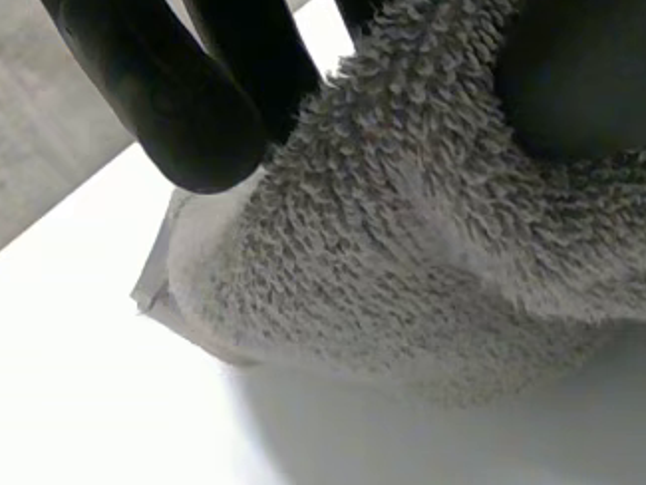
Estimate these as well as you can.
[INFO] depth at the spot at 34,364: 459 millimeters
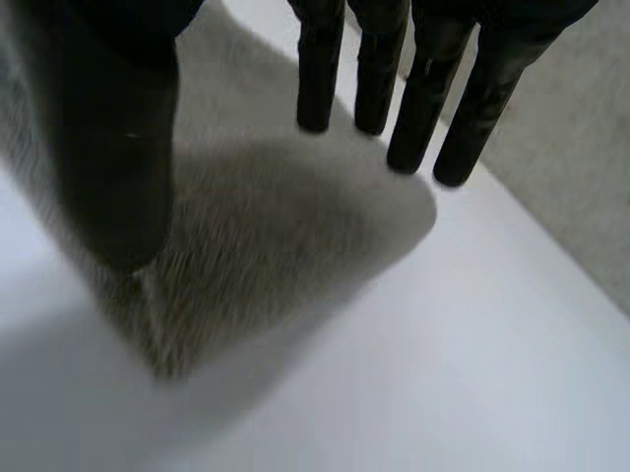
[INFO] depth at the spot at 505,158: 578 millimeters
